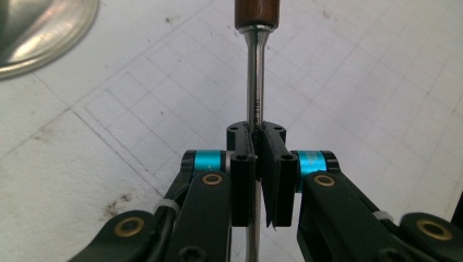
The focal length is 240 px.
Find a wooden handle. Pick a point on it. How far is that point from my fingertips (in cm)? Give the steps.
Where the fingertips would meet: at (251, 146), depth ≈ 11.4 cm
Wooden handle: at (256, 12), depth ≈ 8.3 cm
Forward = object depth − fingertip depth = 8.3 − 11.4 = -3.1 cm
Right of the fingertips ≈ -0.1 cm
Down from the fingertips ≈ -4.9 cm
Distance = √(forward² + right² + down²) = √((-3.1)² + (-0.1)² + (-4.9)²) = 5.8 cm
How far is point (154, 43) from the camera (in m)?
0.192
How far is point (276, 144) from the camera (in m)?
0.087
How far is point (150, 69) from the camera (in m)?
0.183
